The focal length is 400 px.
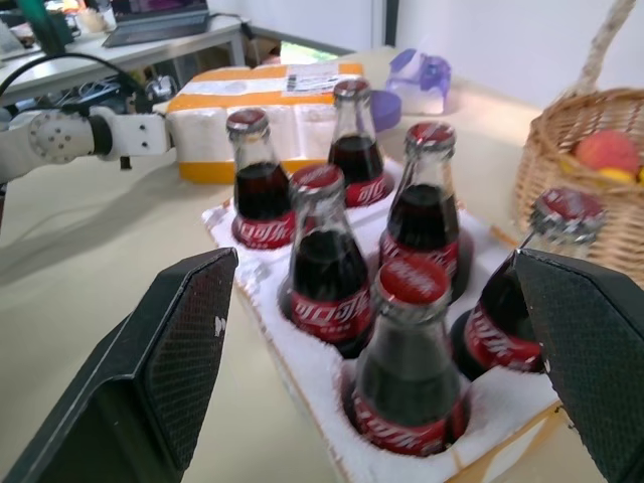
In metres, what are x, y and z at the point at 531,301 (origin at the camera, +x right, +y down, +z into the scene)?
(0.051, 0.015, 0.094)

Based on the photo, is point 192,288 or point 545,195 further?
point 545,195

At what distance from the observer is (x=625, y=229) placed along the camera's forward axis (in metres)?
0.306

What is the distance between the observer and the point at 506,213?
439 mm

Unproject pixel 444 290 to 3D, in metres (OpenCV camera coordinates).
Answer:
(0.045, 0.018, 0.140)

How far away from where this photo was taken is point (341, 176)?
0.662 ft

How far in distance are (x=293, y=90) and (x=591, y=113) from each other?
33.6cm

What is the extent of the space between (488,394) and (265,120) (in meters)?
0.208

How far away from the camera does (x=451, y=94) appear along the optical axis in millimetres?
682

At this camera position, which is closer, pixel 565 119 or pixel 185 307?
pixel 185 307

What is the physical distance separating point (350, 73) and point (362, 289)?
37.9 cm

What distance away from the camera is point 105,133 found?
45.3 cm

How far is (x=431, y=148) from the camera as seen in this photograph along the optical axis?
221 mm

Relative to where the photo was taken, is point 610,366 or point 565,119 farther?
point 565,119

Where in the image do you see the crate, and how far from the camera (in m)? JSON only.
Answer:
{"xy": [322, 404], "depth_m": 0.200}

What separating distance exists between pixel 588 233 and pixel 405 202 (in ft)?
0.352

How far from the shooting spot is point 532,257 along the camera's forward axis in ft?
0.308

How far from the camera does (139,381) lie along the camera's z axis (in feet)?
0.186
